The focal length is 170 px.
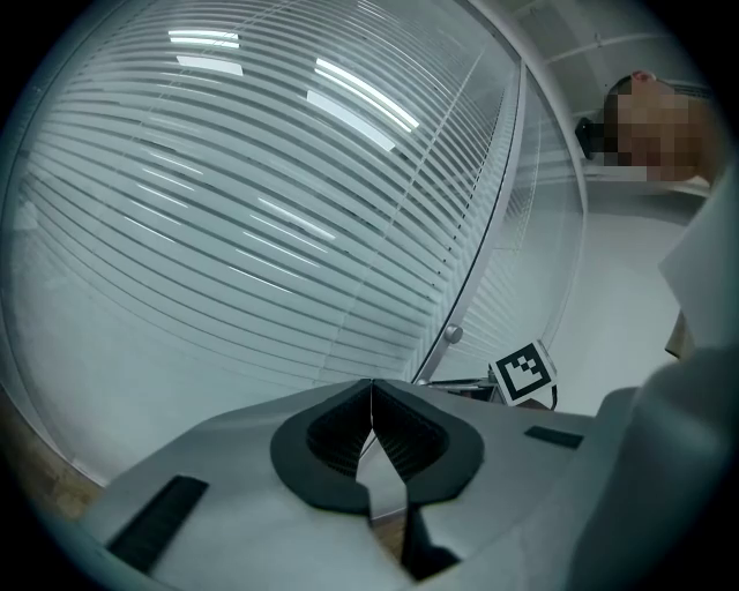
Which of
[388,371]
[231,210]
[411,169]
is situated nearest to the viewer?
[231,210]

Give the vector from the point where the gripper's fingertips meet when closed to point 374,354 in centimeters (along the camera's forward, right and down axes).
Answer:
(13.3, -0.1, 3.4)

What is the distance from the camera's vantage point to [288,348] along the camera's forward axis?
0.625 feet

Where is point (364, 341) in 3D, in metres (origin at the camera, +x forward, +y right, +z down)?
(0.231, -0.007, 0.063)

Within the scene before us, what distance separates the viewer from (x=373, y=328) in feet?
0.766

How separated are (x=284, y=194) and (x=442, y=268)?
0.236 metres

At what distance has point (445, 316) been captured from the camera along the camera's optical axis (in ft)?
0.902

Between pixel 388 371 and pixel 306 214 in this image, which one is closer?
pixel 306 214

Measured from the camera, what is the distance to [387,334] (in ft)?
0.801

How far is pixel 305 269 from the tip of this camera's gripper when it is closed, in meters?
0.131

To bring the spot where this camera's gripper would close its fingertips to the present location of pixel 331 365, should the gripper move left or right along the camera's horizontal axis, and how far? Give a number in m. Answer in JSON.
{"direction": "left", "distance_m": 0.058}

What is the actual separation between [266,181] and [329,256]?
0.103 metres

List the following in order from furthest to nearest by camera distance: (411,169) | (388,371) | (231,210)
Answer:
(388,371) > (411,169) > (231,210)

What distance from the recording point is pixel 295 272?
176 mm

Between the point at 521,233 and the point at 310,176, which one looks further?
the point at 521,233

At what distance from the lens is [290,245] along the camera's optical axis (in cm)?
16.7

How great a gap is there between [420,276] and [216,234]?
25.4 centimetres

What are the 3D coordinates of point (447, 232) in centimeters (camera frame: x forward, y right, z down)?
(24.4, 11.8, -9.5)

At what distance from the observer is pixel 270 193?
0.146 metres

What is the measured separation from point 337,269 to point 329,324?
6.7cm

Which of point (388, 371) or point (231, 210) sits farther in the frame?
point (388, 371)

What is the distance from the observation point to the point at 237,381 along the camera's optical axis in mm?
172

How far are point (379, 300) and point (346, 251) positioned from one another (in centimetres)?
7.8

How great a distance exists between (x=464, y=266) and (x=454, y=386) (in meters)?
0.191

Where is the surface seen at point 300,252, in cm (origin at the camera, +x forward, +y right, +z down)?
(17.3, -7.2, -4.5)

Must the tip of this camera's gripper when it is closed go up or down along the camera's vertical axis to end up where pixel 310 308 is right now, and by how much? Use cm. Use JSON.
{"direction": "up", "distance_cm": 3.7}

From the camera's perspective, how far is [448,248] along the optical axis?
0.254 meters
